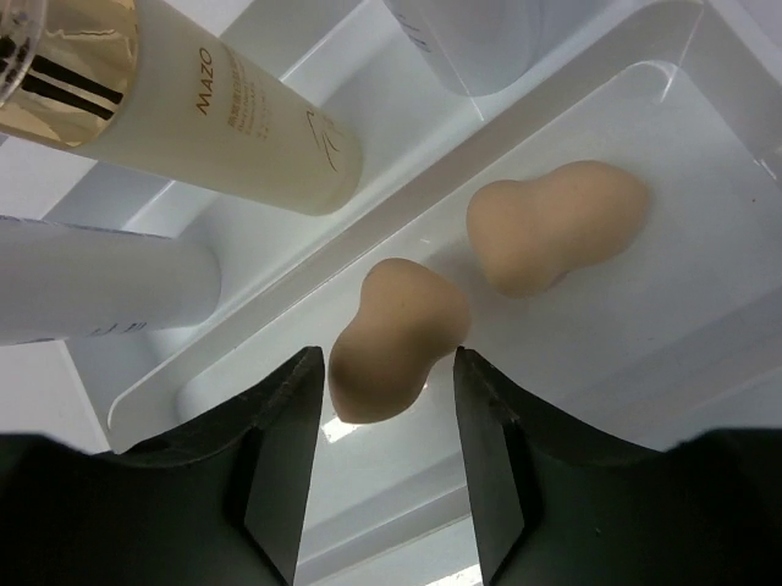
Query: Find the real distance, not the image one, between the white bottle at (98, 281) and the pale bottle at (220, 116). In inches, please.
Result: 3.4in
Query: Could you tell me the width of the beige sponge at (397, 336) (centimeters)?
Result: 2.8cm
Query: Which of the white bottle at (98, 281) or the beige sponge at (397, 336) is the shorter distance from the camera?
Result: The beige sponge
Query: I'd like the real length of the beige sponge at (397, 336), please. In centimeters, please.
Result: 5.1cm
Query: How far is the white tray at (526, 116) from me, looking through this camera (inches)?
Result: 6.3in
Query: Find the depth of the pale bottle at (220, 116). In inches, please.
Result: 4.9in
